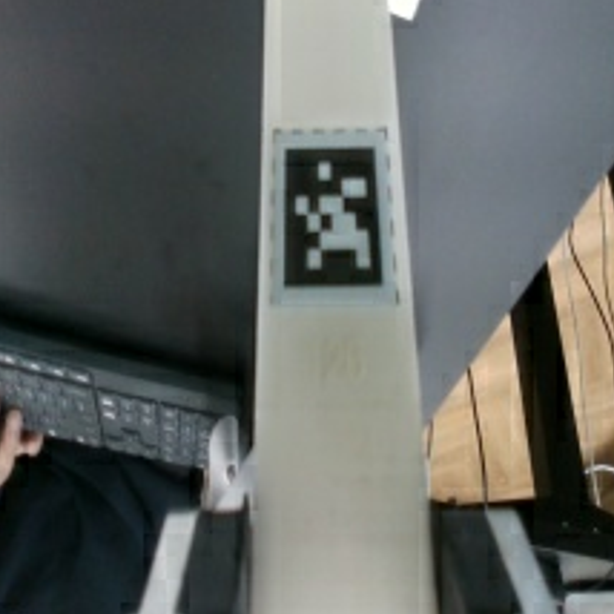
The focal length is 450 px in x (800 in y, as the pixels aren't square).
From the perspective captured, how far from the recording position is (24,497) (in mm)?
904

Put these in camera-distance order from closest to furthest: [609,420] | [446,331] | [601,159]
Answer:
[601,159], [446,331], [609,420]

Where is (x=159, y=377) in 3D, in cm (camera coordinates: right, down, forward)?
(-14.7, 3.9, 45.2)

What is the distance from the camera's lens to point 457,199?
0.329m

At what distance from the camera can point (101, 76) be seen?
0.285 metres

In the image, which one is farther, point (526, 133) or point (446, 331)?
point (446, 331)

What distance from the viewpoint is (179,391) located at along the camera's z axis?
457 millimetres

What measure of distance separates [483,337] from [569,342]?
1659 mm

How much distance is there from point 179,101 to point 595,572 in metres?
0.823

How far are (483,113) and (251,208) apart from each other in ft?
0.542

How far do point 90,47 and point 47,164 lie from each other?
83 mm

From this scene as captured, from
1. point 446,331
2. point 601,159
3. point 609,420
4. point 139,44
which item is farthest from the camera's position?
point 609,420

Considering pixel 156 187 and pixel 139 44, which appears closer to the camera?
pixel 139 44

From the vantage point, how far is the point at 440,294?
1.272 feet

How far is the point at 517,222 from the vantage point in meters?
0.340

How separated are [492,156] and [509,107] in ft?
0.081

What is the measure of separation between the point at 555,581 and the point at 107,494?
2.835ft

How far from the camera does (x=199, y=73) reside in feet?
0.919

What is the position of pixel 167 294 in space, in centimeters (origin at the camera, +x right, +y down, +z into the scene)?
(-12.3, -0.6, 40.2)

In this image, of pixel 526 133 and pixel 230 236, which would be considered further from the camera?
pixel 230 236

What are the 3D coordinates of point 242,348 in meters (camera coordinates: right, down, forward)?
(-0.063, 0.023, 0.444)

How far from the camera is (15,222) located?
14.20 inches

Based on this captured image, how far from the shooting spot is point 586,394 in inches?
78.49
